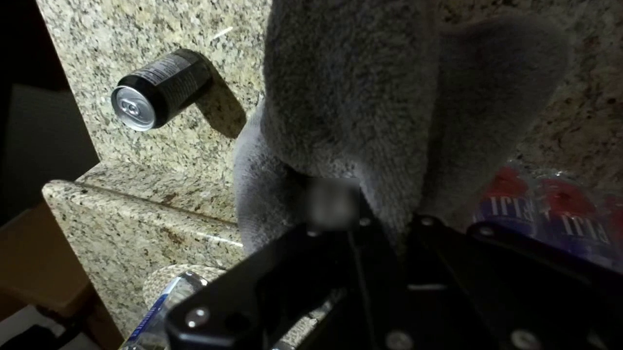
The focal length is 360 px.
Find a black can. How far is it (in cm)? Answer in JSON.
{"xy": [163, 87], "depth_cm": 39.4}
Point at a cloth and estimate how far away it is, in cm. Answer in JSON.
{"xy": [348, 87], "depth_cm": 14.7}
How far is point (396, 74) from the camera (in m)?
0.135
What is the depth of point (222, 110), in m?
0.510
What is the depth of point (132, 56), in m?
0.501
